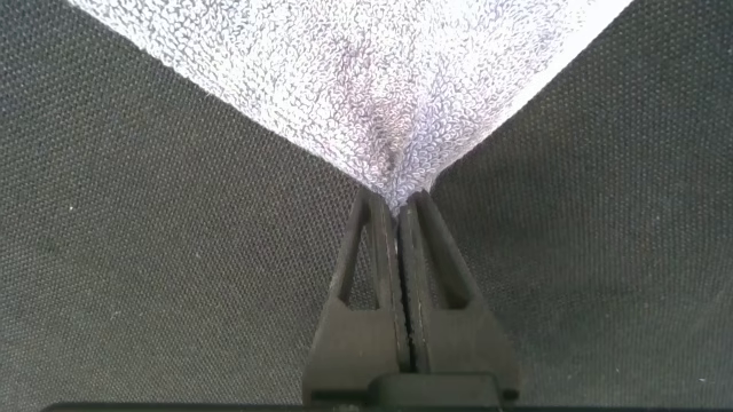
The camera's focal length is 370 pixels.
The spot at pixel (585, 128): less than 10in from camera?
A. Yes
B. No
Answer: A
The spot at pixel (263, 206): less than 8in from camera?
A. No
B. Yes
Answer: B
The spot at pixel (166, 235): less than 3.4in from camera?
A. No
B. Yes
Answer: A
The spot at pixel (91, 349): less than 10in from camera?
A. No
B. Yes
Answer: B
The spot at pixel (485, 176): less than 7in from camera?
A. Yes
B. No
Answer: A
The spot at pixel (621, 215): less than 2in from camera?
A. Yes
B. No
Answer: B
